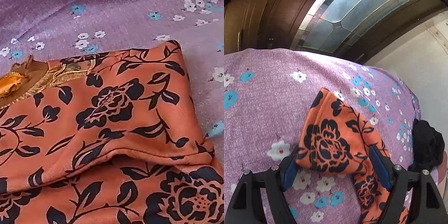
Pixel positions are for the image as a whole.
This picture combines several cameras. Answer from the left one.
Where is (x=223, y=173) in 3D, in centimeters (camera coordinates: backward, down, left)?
(-17.1, 4.2, -8.5)

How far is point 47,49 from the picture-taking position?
413 mm

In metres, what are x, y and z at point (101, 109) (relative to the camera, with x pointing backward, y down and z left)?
(-0.233, -0.002, 0.010)

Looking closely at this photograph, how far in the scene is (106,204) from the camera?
17.9 centimetres

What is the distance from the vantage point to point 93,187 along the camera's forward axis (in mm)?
193

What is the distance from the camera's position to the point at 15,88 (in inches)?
13.17

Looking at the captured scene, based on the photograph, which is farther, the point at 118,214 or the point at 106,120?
the point at 106,120

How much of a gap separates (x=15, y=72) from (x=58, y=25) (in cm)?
15.4

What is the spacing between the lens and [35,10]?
486 mm

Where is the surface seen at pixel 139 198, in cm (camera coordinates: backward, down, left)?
(-17.8, 6.3, -2.1)

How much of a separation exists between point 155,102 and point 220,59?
0.139 m

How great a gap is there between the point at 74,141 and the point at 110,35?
0.836 ft

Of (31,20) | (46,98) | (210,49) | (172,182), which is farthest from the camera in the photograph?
(31,20)

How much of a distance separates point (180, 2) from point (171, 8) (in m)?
0.026

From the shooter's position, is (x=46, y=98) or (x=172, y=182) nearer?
(x=172, y=182)

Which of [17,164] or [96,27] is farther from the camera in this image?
[96,27]

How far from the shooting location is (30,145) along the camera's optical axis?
0.788 ft

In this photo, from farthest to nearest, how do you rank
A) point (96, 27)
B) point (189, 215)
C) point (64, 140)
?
point (96, 27)
point (64, 140)
point (189, 215)

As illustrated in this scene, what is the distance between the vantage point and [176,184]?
0.599 ft

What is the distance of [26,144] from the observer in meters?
0.241

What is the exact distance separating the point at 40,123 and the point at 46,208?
0.105m

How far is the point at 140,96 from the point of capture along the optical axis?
241 millimetres

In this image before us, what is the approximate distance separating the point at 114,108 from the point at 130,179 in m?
0.069
